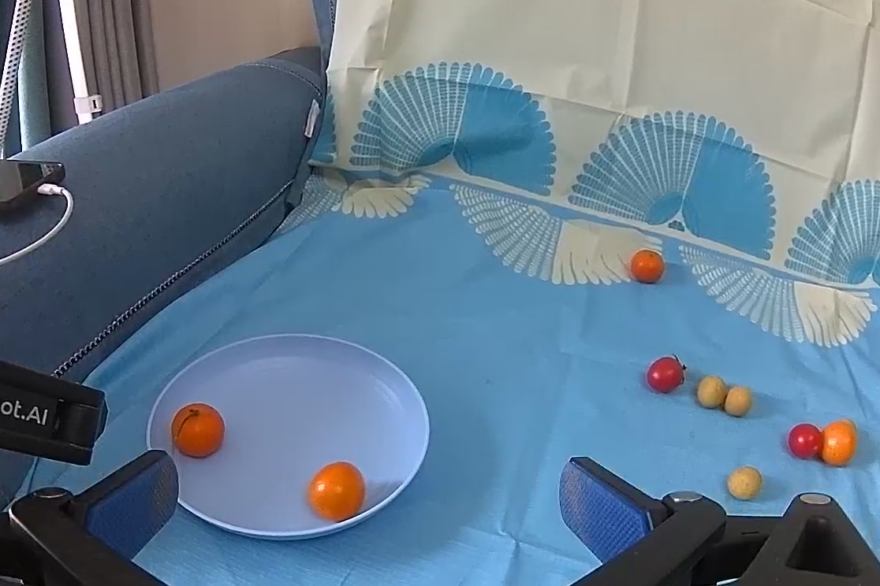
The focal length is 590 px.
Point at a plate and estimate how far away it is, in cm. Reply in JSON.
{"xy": [296, 369], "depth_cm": 45.6}
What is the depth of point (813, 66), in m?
0.51
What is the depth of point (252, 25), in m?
0.92
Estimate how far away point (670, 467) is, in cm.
38.3
